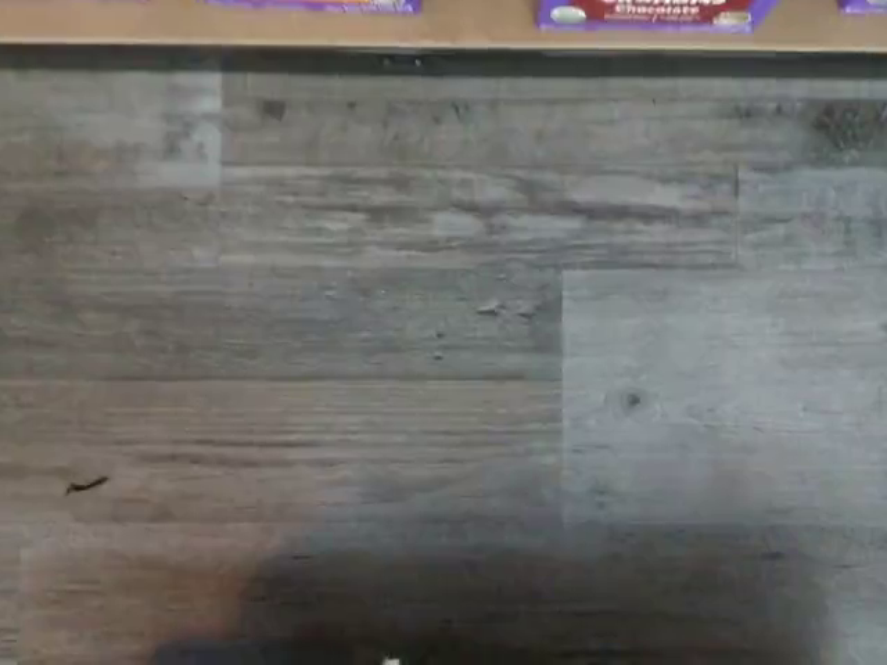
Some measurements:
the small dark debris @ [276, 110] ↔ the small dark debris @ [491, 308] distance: 213 millimeters
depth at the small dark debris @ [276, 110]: 611 millimeters
